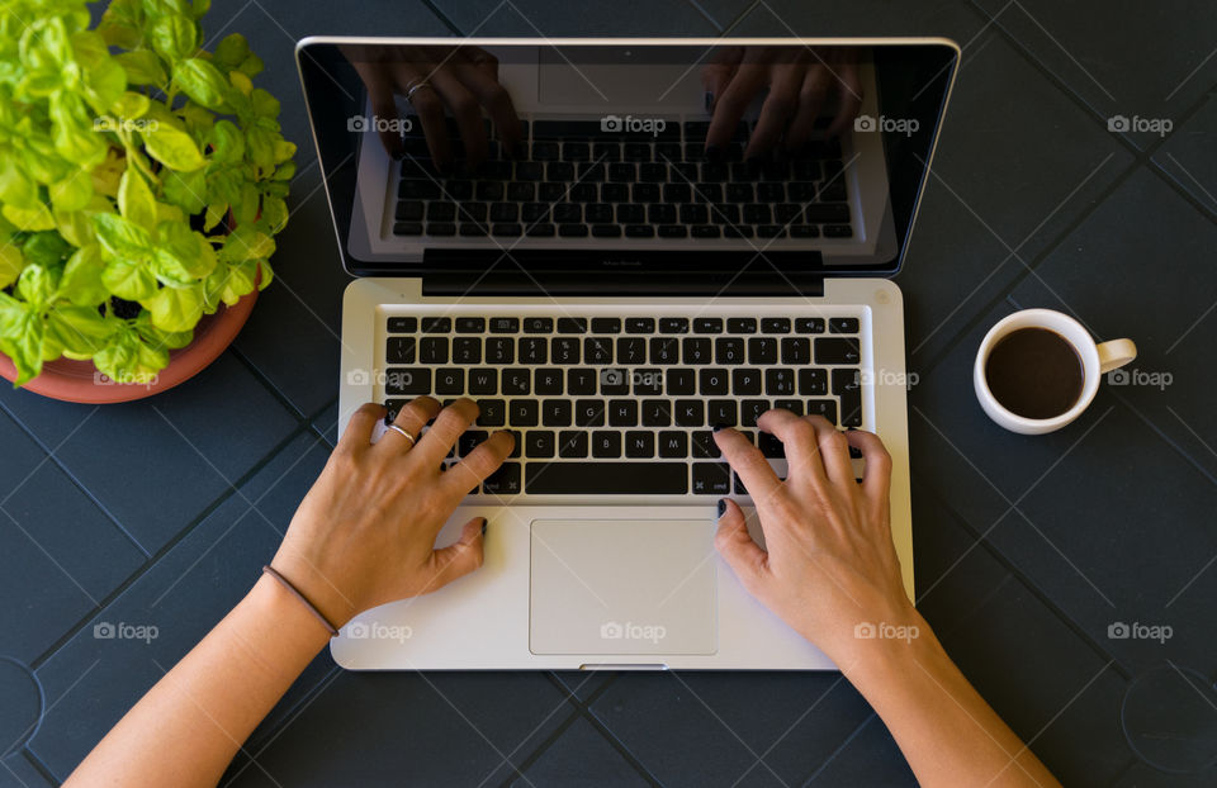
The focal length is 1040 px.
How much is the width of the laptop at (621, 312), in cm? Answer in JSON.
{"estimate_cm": 31.7}
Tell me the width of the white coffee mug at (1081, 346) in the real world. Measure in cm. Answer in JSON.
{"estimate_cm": 9.0}
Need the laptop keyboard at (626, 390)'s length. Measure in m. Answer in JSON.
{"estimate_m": 0.270}
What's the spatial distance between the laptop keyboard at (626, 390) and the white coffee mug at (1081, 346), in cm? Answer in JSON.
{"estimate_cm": 25.4}
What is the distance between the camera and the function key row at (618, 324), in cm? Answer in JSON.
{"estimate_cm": 59.3}
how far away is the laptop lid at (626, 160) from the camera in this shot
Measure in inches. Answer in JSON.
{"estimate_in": 21.5}
